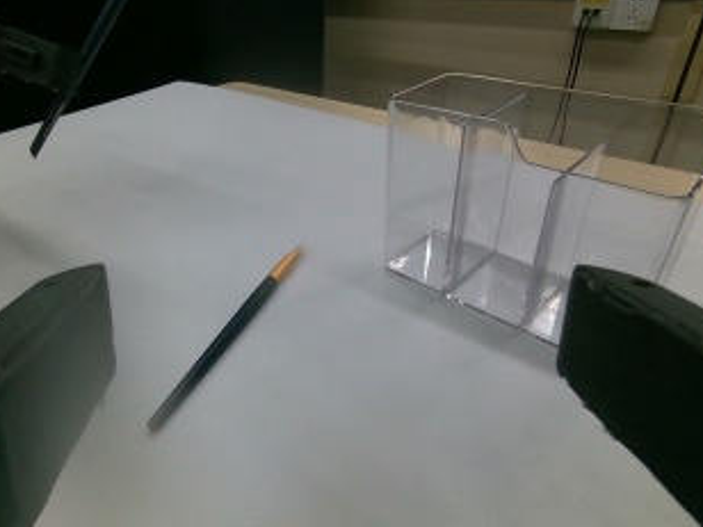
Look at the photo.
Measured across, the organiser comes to 12.7 centimeters.
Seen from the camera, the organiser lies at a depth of 19.6 centimeters.
